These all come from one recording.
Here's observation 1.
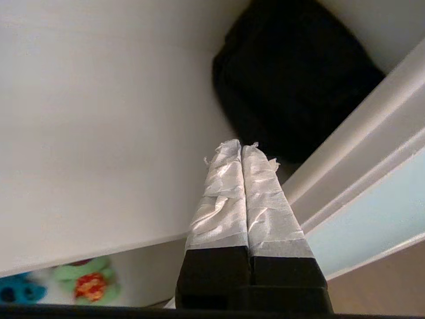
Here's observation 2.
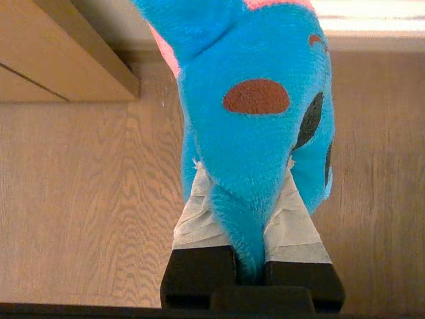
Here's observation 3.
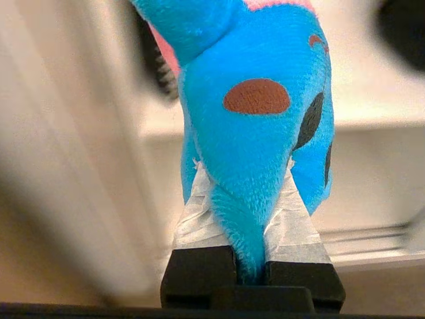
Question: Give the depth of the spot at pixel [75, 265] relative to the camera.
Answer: 59.2 cm

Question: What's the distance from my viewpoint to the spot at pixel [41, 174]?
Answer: 39.3 cm

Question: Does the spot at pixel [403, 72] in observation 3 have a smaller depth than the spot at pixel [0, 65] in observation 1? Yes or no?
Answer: no

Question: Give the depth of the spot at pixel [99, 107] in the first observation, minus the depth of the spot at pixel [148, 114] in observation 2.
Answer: -9.7 cm

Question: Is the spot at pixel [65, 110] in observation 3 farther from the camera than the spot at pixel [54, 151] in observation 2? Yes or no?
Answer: no

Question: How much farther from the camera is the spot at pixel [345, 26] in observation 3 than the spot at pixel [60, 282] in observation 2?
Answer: 19.5 cm

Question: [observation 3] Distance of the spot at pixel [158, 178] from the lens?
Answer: 58.9 cm

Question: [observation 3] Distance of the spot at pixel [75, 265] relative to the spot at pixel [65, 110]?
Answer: 39.2 cm

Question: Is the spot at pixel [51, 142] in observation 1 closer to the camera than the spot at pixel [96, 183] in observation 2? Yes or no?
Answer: yes

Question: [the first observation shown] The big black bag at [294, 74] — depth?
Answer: 56.0 cm

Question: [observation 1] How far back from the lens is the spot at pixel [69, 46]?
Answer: 62.4 cm

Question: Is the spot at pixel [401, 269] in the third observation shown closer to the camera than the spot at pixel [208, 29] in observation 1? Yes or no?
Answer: no

